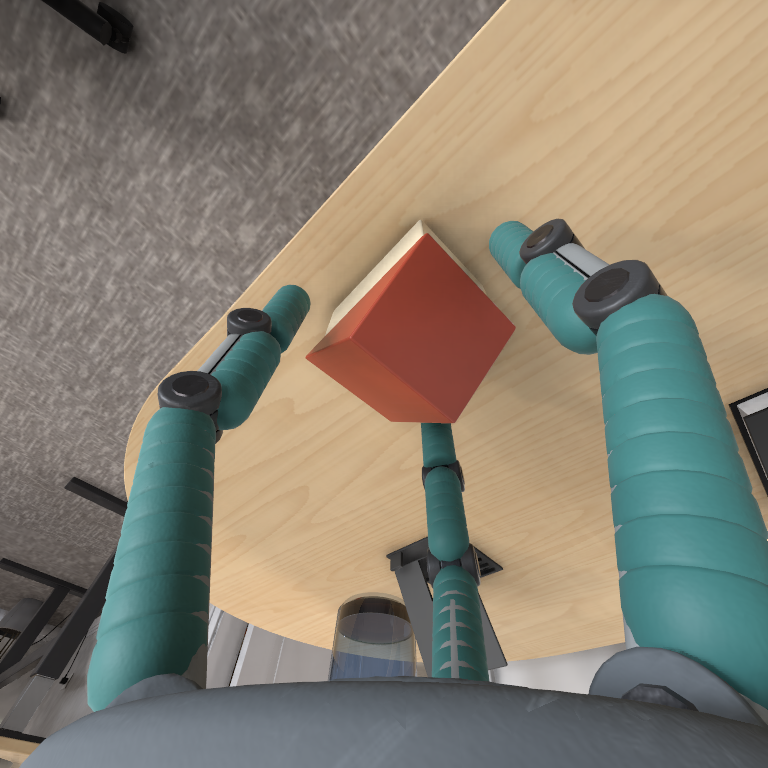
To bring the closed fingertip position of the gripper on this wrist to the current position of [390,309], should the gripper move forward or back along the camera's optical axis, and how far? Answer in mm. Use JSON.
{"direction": "back", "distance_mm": 30}

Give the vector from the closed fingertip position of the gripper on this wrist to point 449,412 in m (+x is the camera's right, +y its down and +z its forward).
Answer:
(0.015, 0.033, -0.015)

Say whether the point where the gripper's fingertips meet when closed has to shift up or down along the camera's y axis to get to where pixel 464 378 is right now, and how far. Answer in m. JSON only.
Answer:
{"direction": "down", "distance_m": 0.019}

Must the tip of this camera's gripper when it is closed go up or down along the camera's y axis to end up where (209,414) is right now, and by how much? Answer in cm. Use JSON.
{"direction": "down", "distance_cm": 2.9}

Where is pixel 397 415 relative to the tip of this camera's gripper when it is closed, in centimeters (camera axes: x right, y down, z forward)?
(-0.5, 3.7, 1.5)

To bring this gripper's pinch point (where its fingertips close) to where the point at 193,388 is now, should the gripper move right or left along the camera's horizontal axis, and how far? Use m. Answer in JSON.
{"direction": "left", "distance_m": 0.061}

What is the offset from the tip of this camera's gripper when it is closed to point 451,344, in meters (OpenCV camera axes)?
(0.015, 0.005, -0.018)

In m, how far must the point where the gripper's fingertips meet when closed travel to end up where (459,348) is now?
0.026

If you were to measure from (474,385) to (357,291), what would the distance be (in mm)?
82

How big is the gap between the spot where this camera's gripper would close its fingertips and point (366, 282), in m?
0.044

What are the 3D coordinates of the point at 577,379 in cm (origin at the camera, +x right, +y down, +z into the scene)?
(12.4, -0.3, 23.4)

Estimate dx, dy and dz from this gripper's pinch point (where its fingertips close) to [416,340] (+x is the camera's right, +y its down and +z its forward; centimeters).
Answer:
(0.1, 0.5, -2.4)

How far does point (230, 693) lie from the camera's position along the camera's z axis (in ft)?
0.087

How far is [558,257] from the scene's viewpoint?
0.330 ft

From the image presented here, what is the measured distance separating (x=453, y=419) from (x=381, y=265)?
87mm

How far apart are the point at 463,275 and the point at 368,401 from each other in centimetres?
7.5

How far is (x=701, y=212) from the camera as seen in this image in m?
0.175

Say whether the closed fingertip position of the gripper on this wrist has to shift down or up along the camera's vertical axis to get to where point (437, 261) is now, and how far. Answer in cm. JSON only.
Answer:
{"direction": "up", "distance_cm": 2.6}

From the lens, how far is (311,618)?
0.468m

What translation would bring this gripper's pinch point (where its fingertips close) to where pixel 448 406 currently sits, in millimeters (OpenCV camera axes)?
(14, 31, -15)
